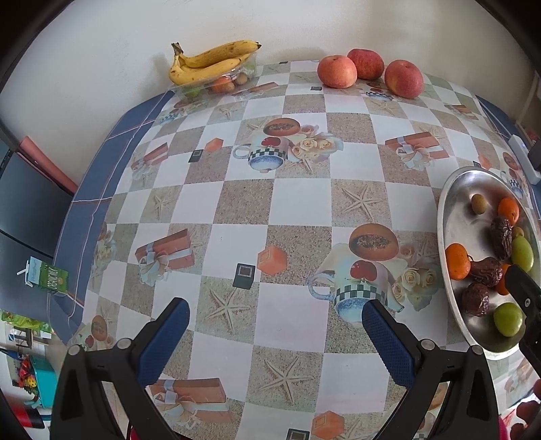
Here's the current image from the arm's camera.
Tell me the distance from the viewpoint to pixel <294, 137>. Looks like 267 mm.
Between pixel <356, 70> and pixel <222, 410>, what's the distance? About 539 mm, straight-line.
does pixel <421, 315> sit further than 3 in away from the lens Yes.
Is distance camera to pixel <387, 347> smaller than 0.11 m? Yes.
